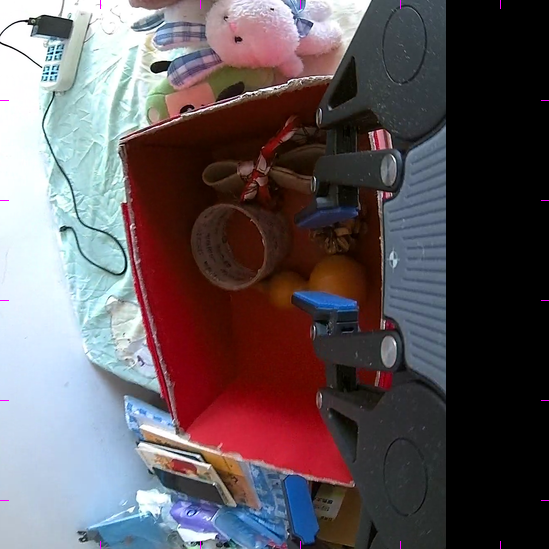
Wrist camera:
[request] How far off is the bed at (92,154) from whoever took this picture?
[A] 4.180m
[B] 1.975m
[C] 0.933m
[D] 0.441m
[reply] [D] 0.441m
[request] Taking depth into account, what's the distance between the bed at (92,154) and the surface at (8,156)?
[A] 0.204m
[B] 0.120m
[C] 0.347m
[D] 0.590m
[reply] [A] 0.204m
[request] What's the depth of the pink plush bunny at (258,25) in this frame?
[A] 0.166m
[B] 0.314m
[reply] [A] 0.166m
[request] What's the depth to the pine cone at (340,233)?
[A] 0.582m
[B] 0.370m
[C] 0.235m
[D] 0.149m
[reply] [C] 0.235m
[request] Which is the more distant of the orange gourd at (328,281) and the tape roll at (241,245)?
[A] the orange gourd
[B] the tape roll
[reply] [B] the tape roll
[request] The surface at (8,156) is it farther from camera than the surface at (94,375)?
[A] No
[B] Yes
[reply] [A] No
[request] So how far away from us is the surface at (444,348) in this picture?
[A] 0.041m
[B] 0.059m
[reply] [A] 0.041m
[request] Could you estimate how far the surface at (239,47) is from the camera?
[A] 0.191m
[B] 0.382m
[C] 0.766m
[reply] [A] 0.191m
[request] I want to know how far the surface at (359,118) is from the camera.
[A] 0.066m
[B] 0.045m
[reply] [A] 0.066m
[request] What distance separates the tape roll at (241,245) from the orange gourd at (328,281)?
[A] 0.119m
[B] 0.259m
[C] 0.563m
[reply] [A] 0.119m
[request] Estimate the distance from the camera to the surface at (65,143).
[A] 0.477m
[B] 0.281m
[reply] [A] 0.477m
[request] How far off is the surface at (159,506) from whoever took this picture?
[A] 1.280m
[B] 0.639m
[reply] [B] 0.639m
